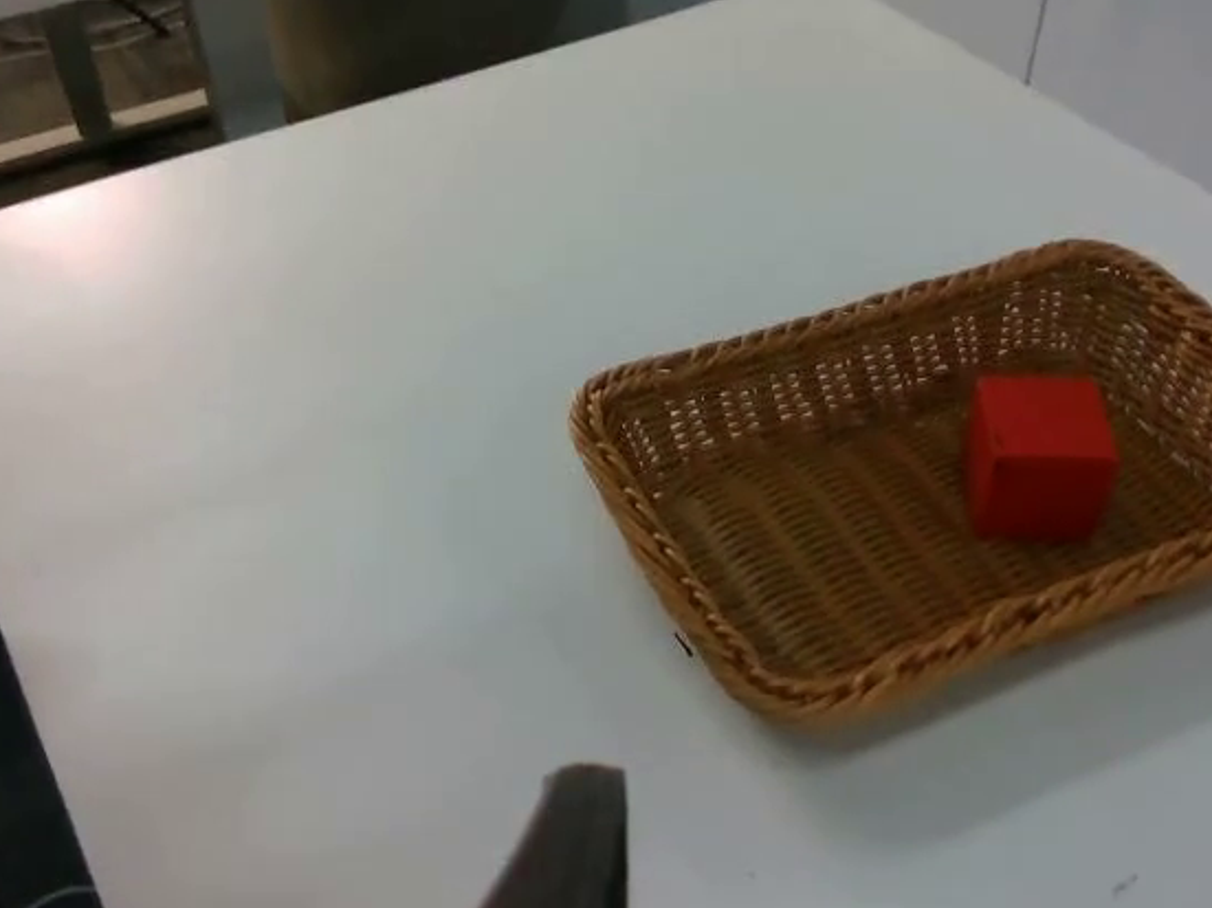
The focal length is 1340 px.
**Question:** Depth of the cube at x=1037, y=456 from the viewer in cm? Tell me briefly.
**Answer:** Roughly 53.1 cm from the viewpoint.

**Question:** Measure the width of the cube at x=1037, y=456 from the image. (Unit: cm) Tell me briefly.
**Answer:** Just about 6.1 cm.

**Question:** Estimate the camera's range to the basket at x=652, y=548. (Unit: cm) Tell me briefly.
**Answer:** About 50.4 cm from the camera.

**Question:** Let me check the distance from the basket at x=652, y=548 to the cube at x=1037, y=456. (Unit: cm) Tell me briefly.
**Answer:** About 15.9 cm apart.

